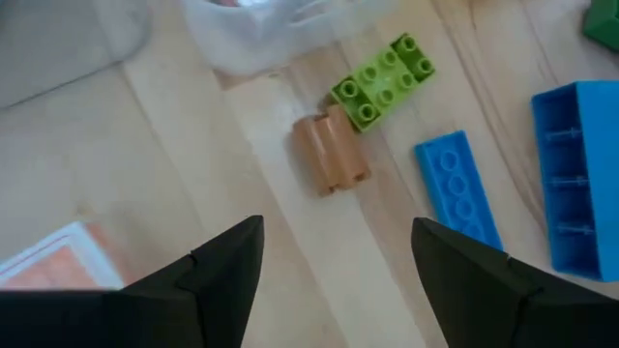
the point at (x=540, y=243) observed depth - 22.4 cm
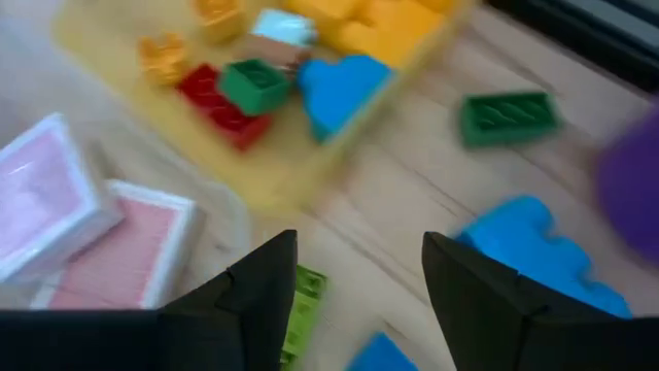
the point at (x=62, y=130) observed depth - 21.2 cm
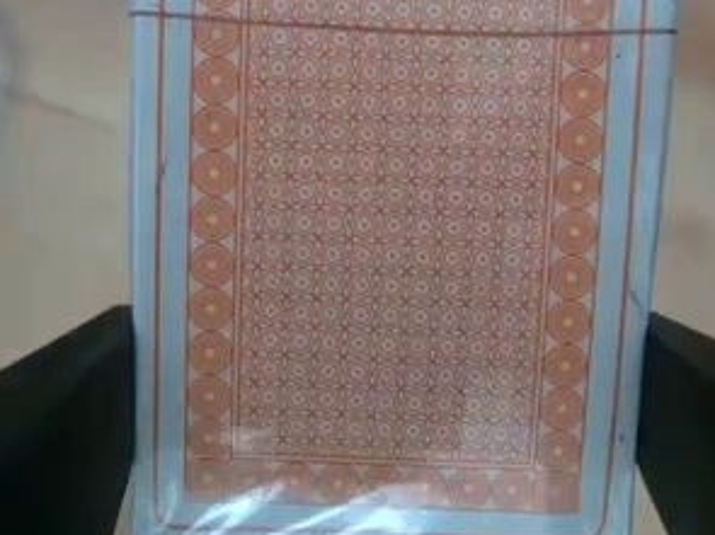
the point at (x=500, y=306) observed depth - 10.0 cm
